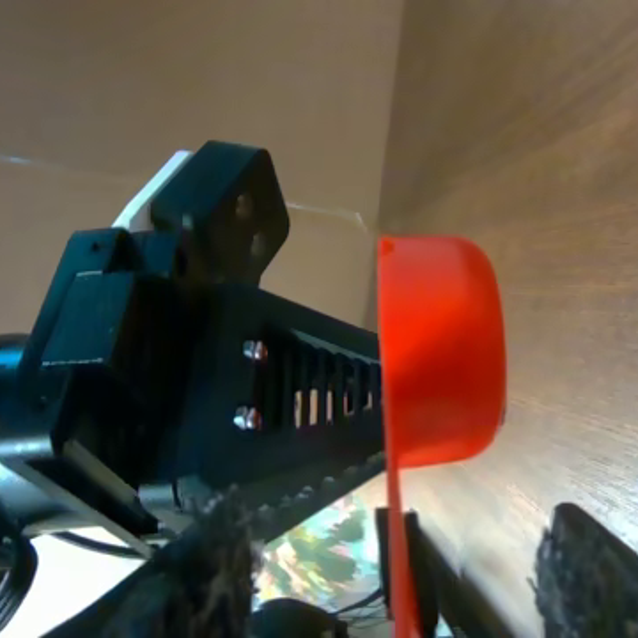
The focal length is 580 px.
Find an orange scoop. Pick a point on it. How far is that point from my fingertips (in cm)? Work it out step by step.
Where the fingertips would meet: pixel (403, 529), depth ~ 9.5 cm
Orange scoop: pixel (438, 293), depth ~ 12.4 cm
Ahead = object depth - fingertip depth = 12.4 - 9.5 = 2.9 cm
Right of the fingertips ~ 0.7 cm
Down from the fingertips ~ -4.0 cm
Distance = sqrt(ahead**2 + right**2 + down**2) = sqrt(2.9**2 + 0.7**2 + (-4.0)**2) = 5.0 cm
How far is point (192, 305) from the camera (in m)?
0.15
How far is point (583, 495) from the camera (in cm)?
28.8
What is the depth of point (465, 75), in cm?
54.9
